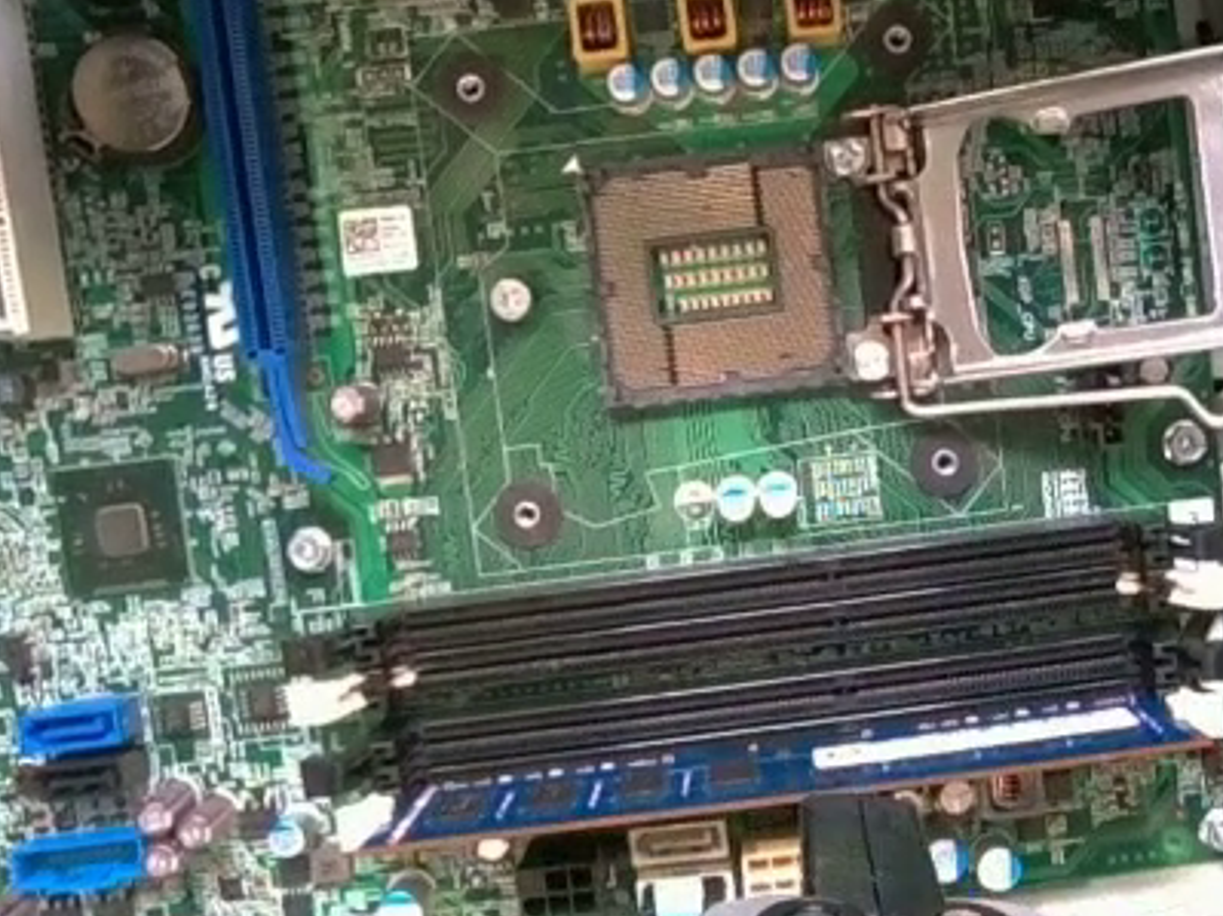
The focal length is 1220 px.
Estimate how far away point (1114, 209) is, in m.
0.216
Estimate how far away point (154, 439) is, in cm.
21.4
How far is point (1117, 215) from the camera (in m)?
0.216
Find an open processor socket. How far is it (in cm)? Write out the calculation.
Pixel: (712, 295)
Edge pixels: (701, 162), (727, 393)
Size in pixels = sqrt((727 - 701)^2 + (393 - 162)^2) = 232 px
Real size: about 4.1 cm
Depth = focal length * real size / size in pixels = 1220 * 4.1 / 232 = 21.6 cm
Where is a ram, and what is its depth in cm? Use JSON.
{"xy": [777, 770], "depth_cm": 20.3}
